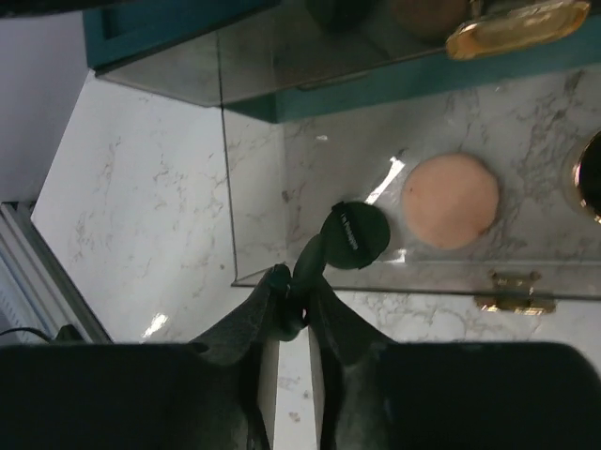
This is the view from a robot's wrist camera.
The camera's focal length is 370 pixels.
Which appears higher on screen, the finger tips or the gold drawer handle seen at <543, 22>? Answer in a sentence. The gold drawer handle seen at <543, 22> is higher in the shot.
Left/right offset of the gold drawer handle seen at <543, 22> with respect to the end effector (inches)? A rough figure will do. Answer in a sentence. In the left-right direction, the gold drawer handle seen at <543, 22> is displaced from the claw by 3 in to the right.
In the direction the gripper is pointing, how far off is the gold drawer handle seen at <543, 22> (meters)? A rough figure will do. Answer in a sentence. Counting only the direction the gripper points, the gold drawer handle seen at <543, 22> is ahead of the jaw tips by 0.04 m.
